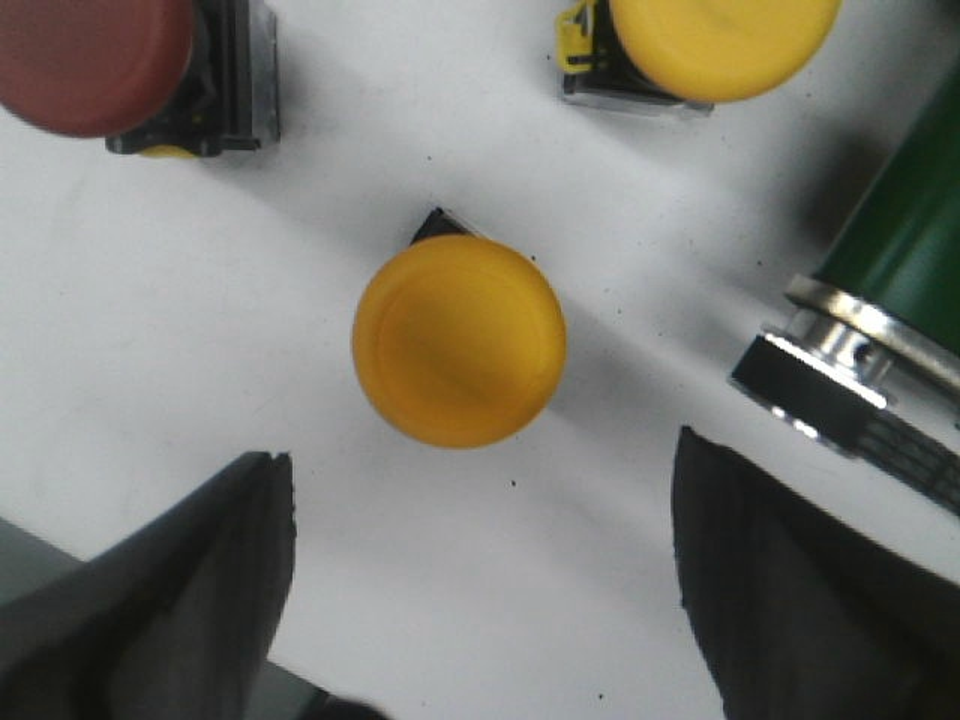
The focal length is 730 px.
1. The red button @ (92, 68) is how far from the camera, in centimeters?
12.1
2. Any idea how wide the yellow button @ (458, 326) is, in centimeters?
3.7
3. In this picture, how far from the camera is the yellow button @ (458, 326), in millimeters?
128
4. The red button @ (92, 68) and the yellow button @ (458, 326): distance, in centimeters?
7.3
